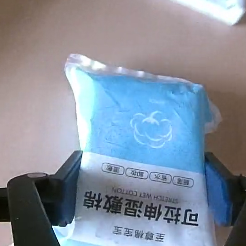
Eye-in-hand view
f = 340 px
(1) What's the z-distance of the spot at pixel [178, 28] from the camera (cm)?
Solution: I'd say 24.1 cm.
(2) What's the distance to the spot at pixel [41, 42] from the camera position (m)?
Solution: 0.207 m, roughly.
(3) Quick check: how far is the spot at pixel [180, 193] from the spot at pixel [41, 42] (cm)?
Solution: Close to 13.1 cm.
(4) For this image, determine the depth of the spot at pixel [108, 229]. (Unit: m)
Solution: That's 0.115 m.
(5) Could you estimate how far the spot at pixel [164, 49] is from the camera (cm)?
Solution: That's 23.0 cm.
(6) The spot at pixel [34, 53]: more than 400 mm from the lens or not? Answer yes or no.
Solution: no
